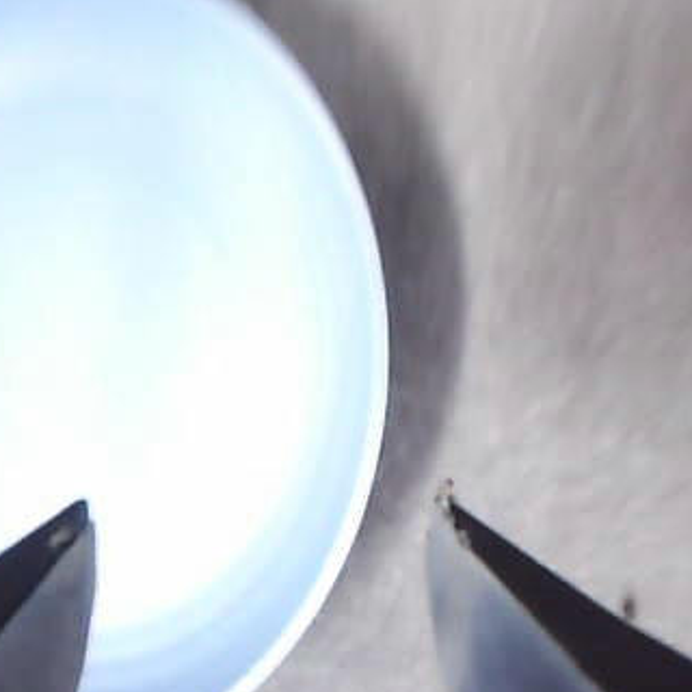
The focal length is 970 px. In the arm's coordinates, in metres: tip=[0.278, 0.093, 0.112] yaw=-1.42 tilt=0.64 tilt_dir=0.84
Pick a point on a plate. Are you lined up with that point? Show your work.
Plate: pixel (46, 258)
Where the gripper would land if it went straight down: (462, 518)
Gap right in the image ≈ -0.111 m
Gap up in the image ≈ 0.064 m
Image right, in the arm's axes = (cos(yaw), sin(yaw)) = (cos(-1.42), sin(-1.42)) = (0.150, -0.989)
Image up, in the arm's axes = (-sin(yaw), cos(yaw)) = (0.989, 0.150)
Move = gap right × image right + gap up × image up = -0.111 × (0.150, -0.989) + 0.064 × (0.989, 0.150) = (0.047, 0.119) m
Goal = tip + move = (0.278, 0.093) + (0.047, 0.119) = (0.325, 0.212) m
Length of the move = √(0.047² + 0.119²) = 0.128 m
Lined up (within 0.02 m)? 0.128 ≥ 0.02, so no
